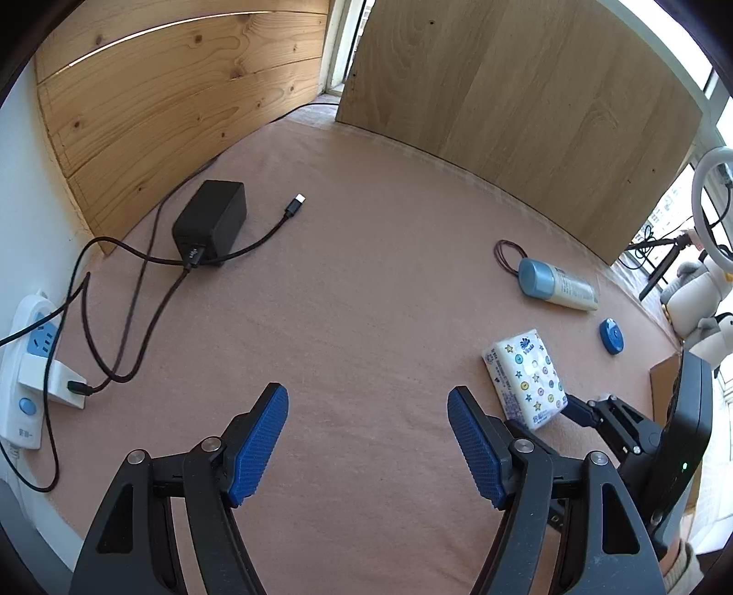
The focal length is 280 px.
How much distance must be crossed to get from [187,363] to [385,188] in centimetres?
25.6

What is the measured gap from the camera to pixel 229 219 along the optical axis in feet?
0.621

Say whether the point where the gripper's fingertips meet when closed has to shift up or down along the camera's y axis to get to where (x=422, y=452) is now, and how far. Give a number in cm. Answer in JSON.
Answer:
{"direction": "down", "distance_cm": 5.7}

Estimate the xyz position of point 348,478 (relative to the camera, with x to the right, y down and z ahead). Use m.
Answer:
(-0.012, 0.100, 0.149)

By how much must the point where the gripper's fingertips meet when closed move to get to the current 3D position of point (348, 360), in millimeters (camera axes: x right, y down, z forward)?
(-12, -2, 56)

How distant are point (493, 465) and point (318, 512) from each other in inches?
4.75

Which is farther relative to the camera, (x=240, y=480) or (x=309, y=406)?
(x=309, y=406)

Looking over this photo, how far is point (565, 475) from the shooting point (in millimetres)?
58

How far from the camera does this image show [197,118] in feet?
0.663

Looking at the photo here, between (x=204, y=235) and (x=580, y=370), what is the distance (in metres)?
0.361

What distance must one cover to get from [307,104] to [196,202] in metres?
0.347

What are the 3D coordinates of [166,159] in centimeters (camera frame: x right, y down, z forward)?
(-19.7, -15.0, 19.4)

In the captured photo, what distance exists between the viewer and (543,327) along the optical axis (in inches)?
9.67

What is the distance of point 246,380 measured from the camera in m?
0.164

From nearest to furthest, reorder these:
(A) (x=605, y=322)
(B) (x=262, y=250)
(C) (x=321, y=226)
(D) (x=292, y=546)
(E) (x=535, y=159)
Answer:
(D) (x=292, y=546)
(B) (x=262, y=250)
(C) (x=321, y=226)
(A) (x=605, y=322)
(E) (x=535, y=159)

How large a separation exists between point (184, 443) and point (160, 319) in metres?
0.091

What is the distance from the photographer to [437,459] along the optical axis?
165 millimetres

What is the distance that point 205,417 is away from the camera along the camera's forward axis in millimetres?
145

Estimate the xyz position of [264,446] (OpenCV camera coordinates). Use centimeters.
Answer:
(-3.5, 4.6, 8.4)

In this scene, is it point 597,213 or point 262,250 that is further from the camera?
point 597,213

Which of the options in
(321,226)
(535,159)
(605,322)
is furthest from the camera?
(535,159)

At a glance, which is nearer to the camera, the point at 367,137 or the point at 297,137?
the point at 297,137

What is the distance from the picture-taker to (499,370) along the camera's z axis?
0.192 meters

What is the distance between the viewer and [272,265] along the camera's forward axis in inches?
8.24

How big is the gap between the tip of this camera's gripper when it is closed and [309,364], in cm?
6.1

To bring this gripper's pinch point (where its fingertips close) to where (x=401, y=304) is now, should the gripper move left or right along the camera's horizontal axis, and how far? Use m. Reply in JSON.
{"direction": "right", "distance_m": 0.026}

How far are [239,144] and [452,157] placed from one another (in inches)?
11.67
